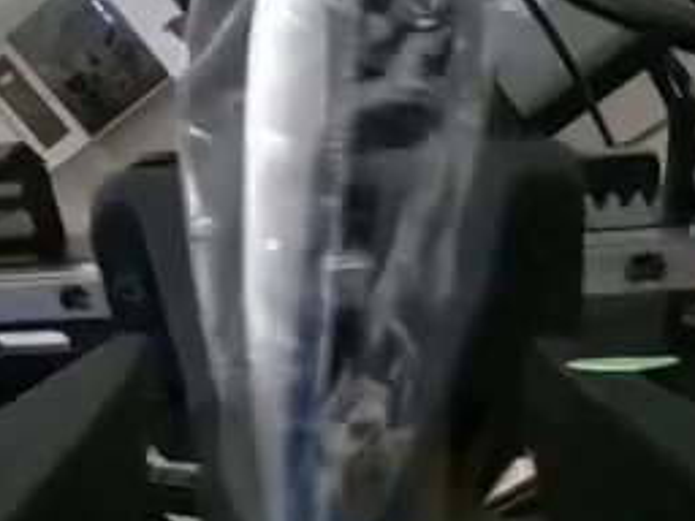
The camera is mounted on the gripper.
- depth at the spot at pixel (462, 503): 13.1 centimetres
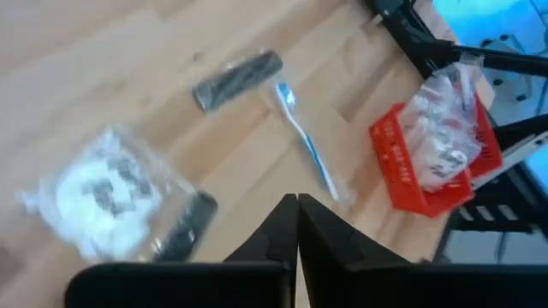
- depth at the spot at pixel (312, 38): 39.5 centimetres
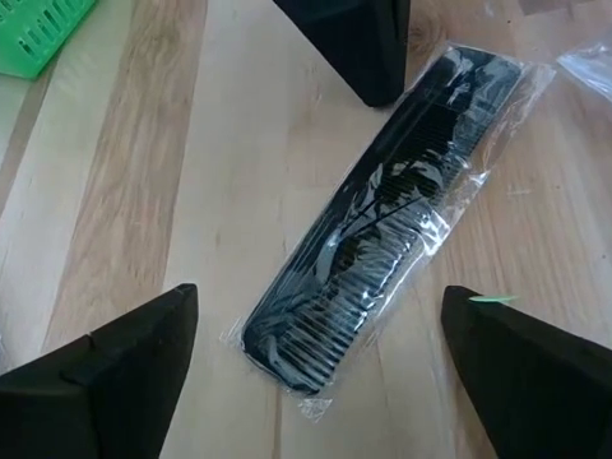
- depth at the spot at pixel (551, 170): 12.4 centimetres
